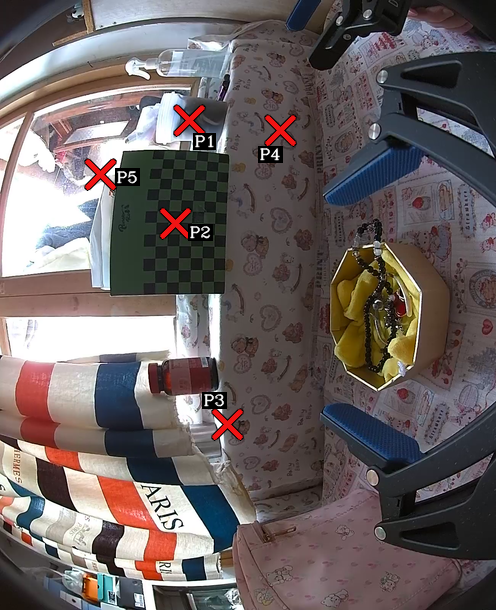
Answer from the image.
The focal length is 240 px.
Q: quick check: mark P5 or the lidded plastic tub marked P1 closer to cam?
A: the lidded plastic tub marked P1
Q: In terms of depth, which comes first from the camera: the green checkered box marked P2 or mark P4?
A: the green checkered box marked P2
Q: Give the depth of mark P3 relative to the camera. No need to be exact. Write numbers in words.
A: thirty-two centimetres
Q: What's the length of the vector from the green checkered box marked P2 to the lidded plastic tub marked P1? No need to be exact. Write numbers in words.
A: nineteen centimetres
